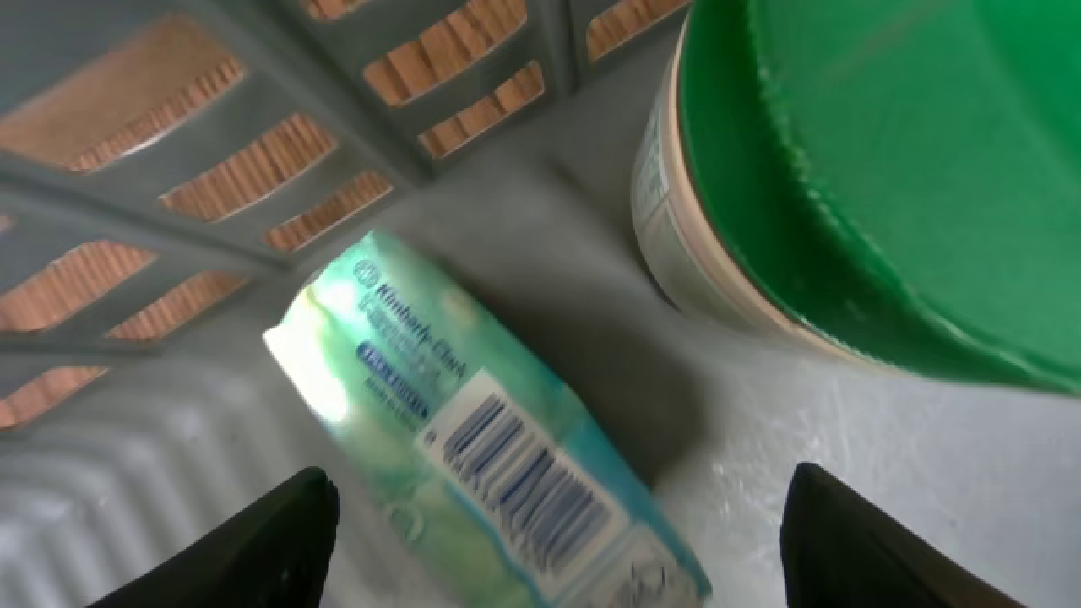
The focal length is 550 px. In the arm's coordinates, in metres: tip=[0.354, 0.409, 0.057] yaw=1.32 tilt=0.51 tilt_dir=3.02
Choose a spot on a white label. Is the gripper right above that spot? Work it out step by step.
White label: at (558, 517)
Where the gripper would land: (536, 499)
Offset right in the picture ≈ 0.005 m
Offset up in the picture ≈ 0.002 m
Picture right, in the arm's axes = (cos(yaw), sin(yaw)) = (cos(1.32), sin(1.32)) = (0.248, 0.969)
Picture up, in the arm's axes = (-sin(yaw), cos(yaw)) = (-0.969, 0.248)
Move = offset right · picture right + offset up · picture up = 0.005 · (0.248, 0.969) + 0.002 · (-0.969, 0.248) = (-0.001, 0.005) m
New position = tip + move = (0.354, 0.409) + (-0.001, 0.005) = (0.353, 0.414) m
Distance to move = √((-0.001)² + 0.005²) = 0.005 m
Lined up (within 0.02 m)? 0.005 < 0.02, so yes
